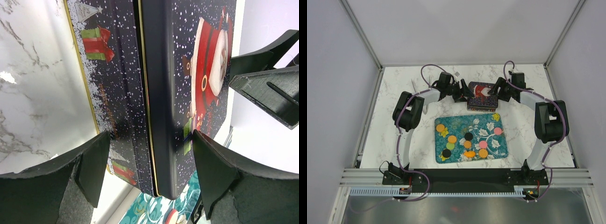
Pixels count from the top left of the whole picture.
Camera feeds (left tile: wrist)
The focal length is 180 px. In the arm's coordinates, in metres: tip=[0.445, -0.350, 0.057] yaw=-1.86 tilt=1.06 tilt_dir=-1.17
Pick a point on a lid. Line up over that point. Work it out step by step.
Lid: at (196, 70)
Going straight down, the gripper lands at: (150, 135)
Offset right in the picture ≈ 0.017 m
Offset up in the picture ≈ 0.052 m
Picture right, in the arm's axes = (cos(yaw), sin(yaw)) = (cos(-1.86), sin(-1.86)) = (-0.285, -0.958)
Picture up, in the arm's axes = (-sin(yaw), cos(yaw)) = (0.958, -0.285)
Move = offset right · picture right + offset up · picture up = 0.017 · (-0.285, -0.958) + 0.052 · (0.958, -0.285) = (0.045, -0.031) m
Target = tip + move = (0.445, -0.350) + (0.045, -0.031) = (0.490, -0.381) m
Length of the move = √(0.045² + (-0.031)²) = 0.055 m
Lined up to begin with (within 0.02 m)? 0.055 ≥ 0.02, so no
